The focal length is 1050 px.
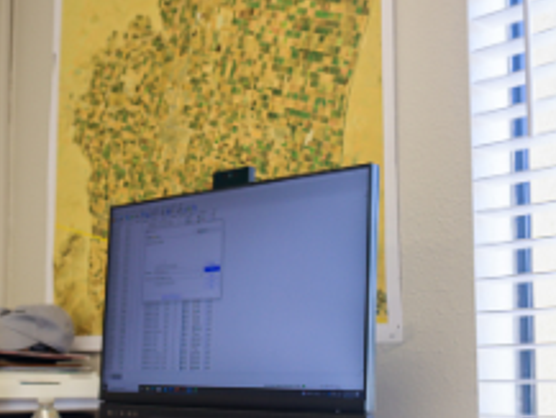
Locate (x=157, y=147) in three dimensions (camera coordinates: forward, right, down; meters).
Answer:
(2.23, -0.26, -0.13)

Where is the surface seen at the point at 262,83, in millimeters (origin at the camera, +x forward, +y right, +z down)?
(2020, -33, -236)

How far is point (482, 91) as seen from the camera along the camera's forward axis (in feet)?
5.69

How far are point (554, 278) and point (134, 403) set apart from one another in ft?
2.33

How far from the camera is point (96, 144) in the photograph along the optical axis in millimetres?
2409

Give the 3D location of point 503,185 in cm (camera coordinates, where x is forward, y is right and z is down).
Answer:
(172, 35, -3)

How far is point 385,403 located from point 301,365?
0.97 feet

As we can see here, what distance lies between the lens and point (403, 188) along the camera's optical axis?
1789mm

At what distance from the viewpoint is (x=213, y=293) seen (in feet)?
5.47

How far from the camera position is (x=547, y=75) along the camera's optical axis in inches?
66.4

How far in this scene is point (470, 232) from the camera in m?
1.68

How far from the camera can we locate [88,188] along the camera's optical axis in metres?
2.42

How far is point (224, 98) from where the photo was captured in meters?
2.09

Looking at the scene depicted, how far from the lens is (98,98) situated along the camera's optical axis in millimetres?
2426

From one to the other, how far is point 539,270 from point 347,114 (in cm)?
43
